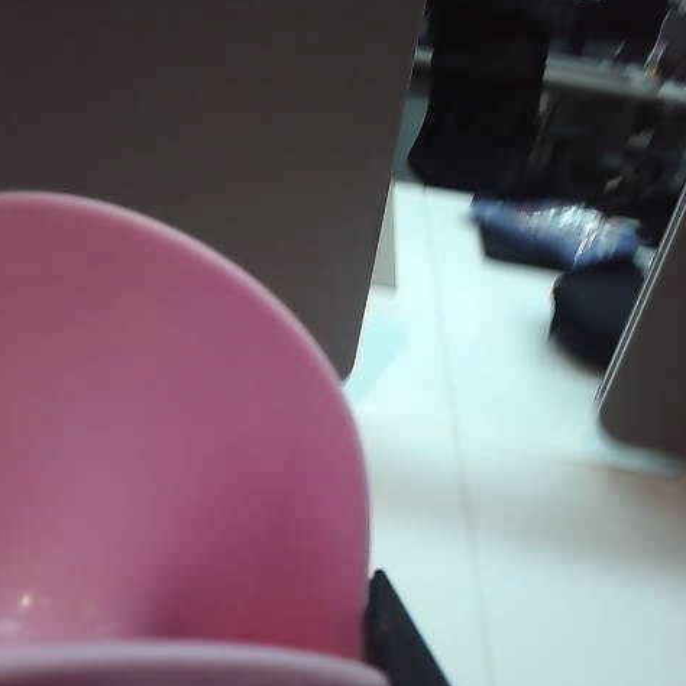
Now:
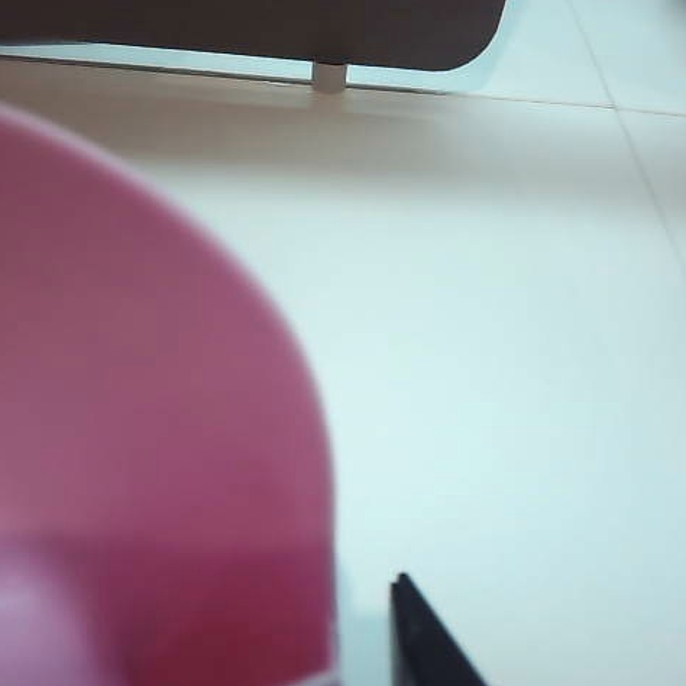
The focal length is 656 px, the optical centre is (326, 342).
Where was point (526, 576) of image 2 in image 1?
out of view
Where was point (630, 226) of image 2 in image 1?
[441, 542]
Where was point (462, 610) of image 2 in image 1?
out of view
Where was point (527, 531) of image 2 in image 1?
out of view
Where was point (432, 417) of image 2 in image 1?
out of view
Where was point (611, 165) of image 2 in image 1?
[439, 487]
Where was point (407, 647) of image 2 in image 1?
on the gripper
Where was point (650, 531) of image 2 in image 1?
out of view
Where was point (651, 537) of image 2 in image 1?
out of view
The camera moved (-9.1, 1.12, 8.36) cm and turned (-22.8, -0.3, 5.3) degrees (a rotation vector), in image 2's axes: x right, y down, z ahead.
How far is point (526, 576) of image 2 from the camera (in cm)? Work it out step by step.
In image 1: out of view, so can't triangulate
Estimated depth ≈ 25.0 cm
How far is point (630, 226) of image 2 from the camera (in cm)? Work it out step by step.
In image 1: (441, 542)
Lens distortion: small
Corrected for the turn = (441, 542) rotated by (22.8, 0.3, -5.3) degrees = (446, 264)
Shift in x = 446 − 630 = -184 px
Pixels from centre = 446 − 326 = 120 px
Depth = (focal length × move right − pixels from centre × move ahead) ÷ shift = (656 × (-9.1) − 120 × 8.36) ÷ (-184) = (-5969.6 − 1003.2) ÷ (-184) = -6972.8 ÷ (-184) = 37.9 cm
